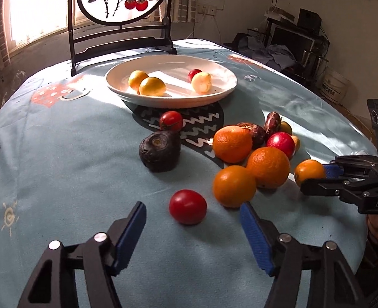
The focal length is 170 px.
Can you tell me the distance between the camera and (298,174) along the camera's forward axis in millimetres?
148

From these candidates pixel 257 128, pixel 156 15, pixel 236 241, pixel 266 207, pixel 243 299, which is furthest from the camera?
pixel 156 15

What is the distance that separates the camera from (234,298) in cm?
8.9

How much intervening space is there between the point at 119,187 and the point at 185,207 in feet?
0.238

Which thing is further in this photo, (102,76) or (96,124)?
(102,76)

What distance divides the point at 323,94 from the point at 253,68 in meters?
1.080

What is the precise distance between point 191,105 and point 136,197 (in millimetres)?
151

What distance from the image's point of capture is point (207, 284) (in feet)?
0.325

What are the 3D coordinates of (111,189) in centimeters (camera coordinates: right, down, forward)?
(-7.6, 3.4, 15.2)

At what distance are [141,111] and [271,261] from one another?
25.0 centimetres

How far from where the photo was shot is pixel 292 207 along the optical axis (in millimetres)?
151

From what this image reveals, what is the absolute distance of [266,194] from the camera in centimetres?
16.3

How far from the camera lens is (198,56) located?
51.0 centimetres

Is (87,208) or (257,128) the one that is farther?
(257,128)

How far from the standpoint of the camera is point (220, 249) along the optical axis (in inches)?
4.74

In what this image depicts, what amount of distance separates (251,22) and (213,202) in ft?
5.847

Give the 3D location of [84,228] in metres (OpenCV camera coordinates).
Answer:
(-0.093, 0.064, 0.119)

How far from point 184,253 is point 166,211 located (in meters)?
0.041

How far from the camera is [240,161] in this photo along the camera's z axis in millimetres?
182

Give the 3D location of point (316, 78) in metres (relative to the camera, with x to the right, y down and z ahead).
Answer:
(1.067, -0.647, 1.039)

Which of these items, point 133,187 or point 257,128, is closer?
point 133,187

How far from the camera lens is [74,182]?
15.1 cm

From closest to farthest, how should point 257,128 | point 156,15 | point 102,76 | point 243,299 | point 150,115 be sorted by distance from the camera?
point 243,299
point 257,128
point 150,115
point 102,76
point 156,15
